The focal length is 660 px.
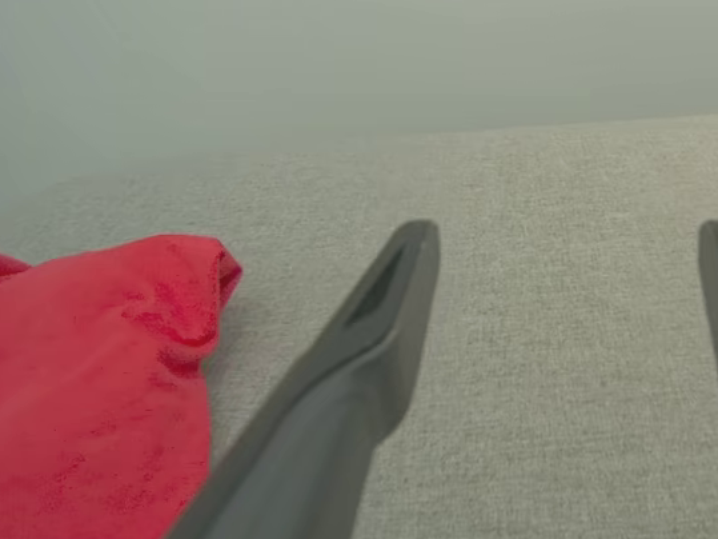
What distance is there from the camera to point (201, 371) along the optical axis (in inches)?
10.44

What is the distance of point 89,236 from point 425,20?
40.7cm

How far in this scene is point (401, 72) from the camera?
0.687m

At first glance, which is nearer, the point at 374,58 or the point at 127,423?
the point at 127,423

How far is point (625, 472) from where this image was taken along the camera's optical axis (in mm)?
185

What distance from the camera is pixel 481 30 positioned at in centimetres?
64.3

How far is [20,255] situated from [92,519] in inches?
8.33

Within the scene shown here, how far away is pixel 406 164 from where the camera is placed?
1.203ft

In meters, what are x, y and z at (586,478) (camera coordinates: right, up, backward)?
(0.066, -0.062, -0.188)

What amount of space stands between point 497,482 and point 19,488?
0.428ft

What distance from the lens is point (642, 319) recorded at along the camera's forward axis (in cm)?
22.7

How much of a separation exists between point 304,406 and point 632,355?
0.563 ft

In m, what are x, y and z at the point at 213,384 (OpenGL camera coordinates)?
(-0.049, -0.040, -0.257)

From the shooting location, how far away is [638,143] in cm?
34.0

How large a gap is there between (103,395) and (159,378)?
1.5cm

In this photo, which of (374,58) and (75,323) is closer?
(75,323)

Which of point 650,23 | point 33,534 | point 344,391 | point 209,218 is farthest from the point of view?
point 650,23

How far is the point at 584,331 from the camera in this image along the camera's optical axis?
0.756 ft

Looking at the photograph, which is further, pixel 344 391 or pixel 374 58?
pixel 374 58

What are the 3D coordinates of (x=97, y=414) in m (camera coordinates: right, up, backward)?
(-0.073, -0.041, -0.221)

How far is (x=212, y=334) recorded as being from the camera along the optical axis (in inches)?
9.86

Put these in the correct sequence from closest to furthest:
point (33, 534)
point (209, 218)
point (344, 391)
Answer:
1. point (344, 391)
2. point (33, 534)
3. point (209, 218)

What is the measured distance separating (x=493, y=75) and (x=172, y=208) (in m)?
0.410
